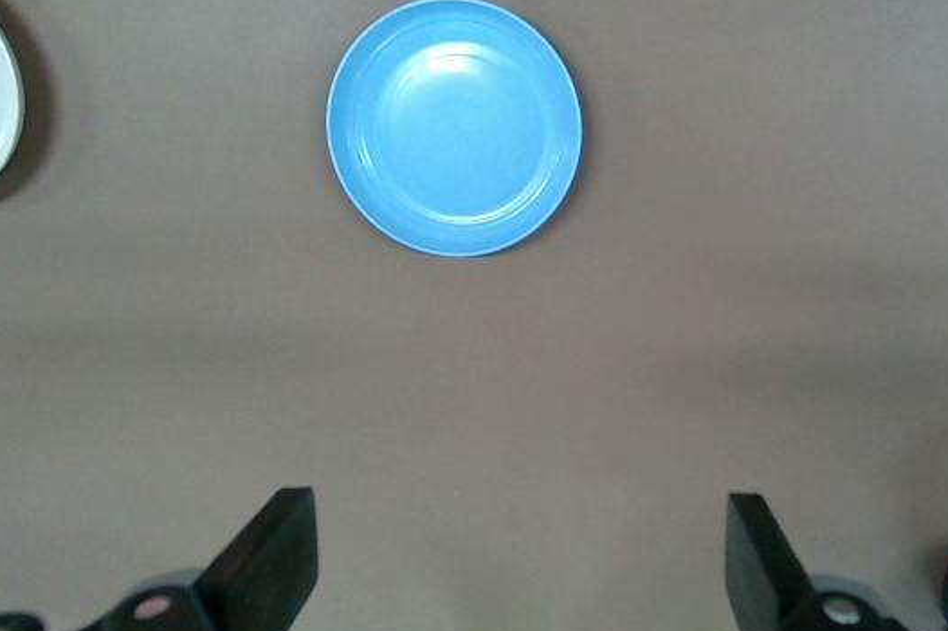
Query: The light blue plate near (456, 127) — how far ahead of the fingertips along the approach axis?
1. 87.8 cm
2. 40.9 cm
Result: 2
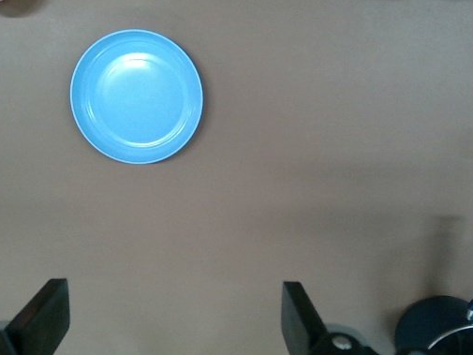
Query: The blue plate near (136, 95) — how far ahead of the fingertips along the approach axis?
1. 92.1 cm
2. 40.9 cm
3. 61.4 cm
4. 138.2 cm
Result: 2
